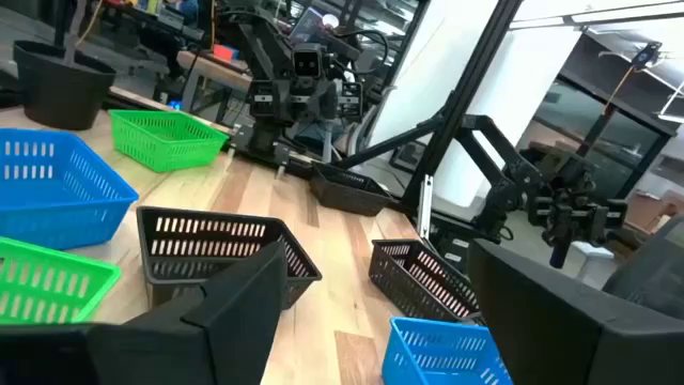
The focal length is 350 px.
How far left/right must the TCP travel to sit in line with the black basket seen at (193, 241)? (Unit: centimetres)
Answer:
17 centimetres left
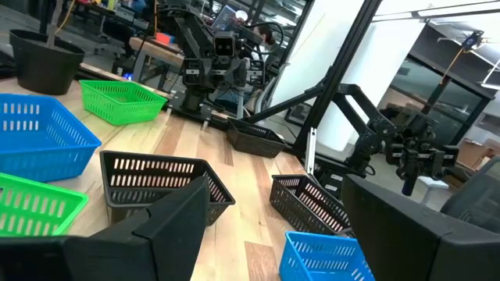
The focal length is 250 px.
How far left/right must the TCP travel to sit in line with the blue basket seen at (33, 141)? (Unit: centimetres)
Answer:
33 centimetres left
